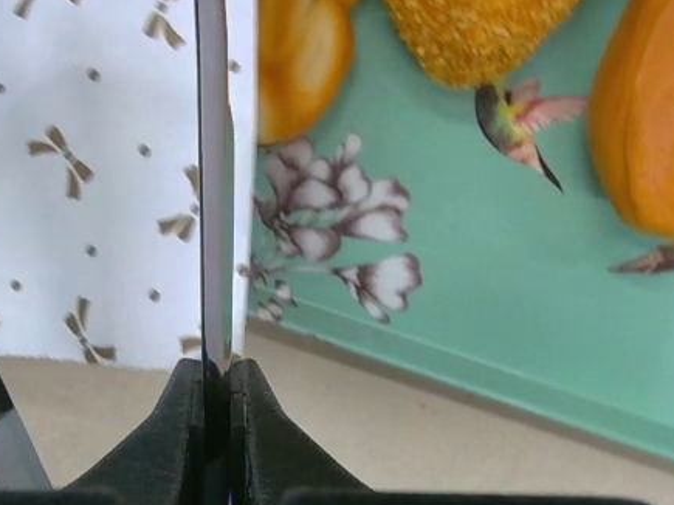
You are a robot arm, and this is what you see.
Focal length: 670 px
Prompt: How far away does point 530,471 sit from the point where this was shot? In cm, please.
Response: 29.4

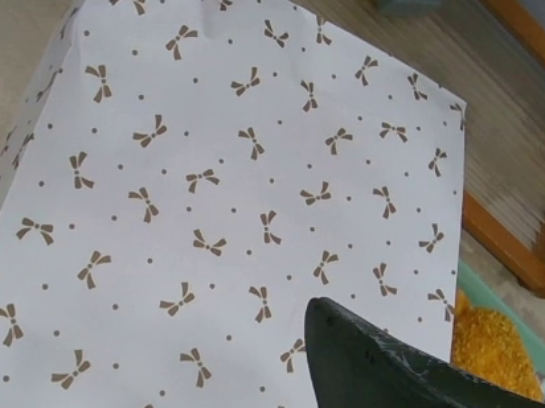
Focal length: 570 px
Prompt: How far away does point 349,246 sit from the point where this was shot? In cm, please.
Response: 31.3

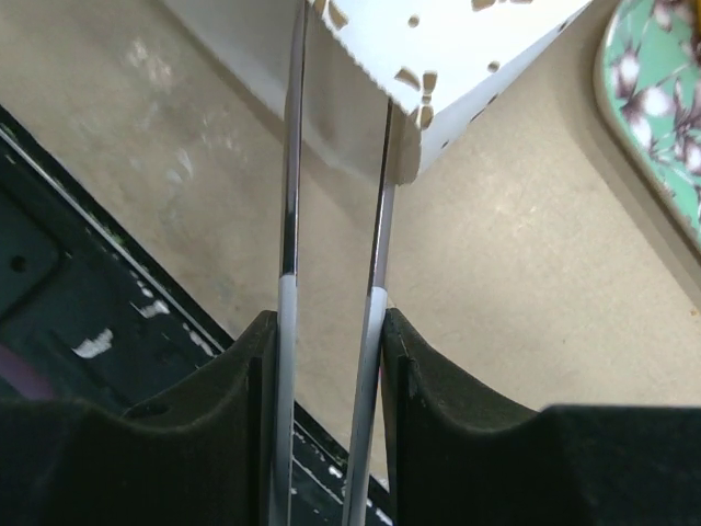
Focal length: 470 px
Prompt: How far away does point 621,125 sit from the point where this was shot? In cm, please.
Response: 22.7

